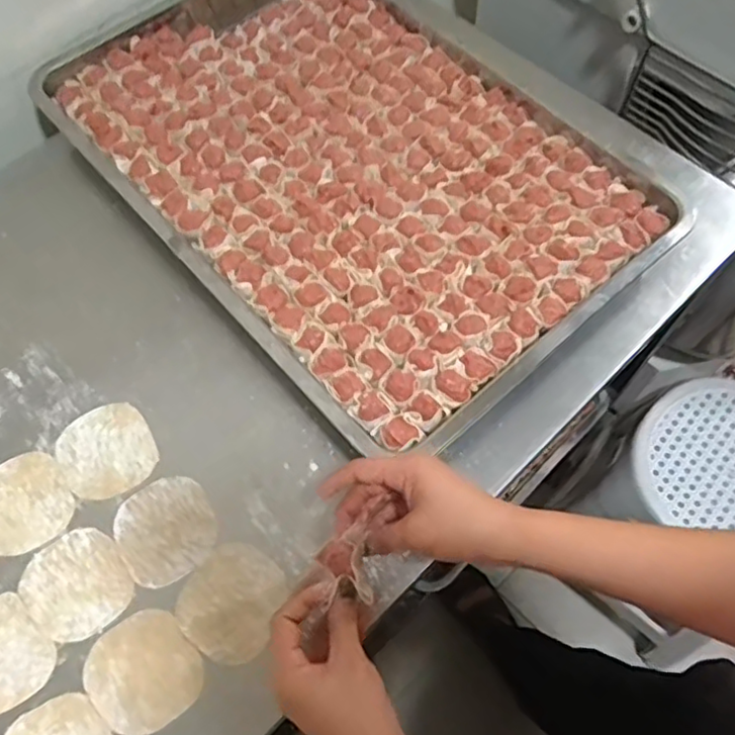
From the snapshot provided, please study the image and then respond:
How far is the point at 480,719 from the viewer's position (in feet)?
3.791

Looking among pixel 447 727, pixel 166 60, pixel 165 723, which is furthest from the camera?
pixel 447 727

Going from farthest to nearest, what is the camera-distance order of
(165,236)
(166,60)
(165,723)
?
(166,60) → (165,236) → (165,723)

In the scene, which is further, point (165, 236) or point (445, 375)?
point (165, 236)

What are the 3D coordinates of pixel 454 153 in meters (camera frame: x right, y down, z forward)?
(0.087, -0.213, 0.654)

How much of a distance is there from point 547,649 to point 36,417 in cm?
86.6

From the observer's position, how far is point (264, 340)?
540 mm

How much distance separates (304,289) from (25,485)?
0.288 metres

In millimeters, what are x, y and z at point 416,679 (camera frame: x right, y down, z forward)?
(92, 587, 1201)

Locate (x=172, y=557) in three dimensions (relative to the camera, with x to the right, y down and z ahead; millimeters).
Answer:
(-155, 151, 513)

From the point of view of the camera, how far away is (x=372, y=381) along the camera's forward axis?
0.546 metres

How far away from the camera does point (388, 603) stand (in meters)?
0.497

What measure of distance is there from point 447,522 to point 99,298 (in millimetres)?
412

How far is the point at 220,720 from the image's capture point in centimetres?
46.2

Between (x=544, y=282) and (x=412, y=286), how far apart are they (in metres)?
0.119

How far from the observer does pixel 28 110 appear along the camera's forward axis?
732 mm

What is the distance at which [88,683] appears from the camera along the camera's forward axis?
0.473 metres

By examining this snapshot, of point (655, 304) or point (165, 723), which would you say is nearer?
point (165, 723)

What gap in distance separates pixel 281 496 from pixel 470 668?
2.761 ft

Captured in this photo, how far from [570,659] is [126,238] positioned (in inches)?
35.98

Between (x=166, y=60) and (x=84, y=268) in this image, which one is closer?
(x=84, y=268)

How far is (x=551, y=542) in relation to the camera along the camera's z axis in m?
0.393

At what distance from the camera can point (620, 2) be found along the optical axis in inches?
32.65
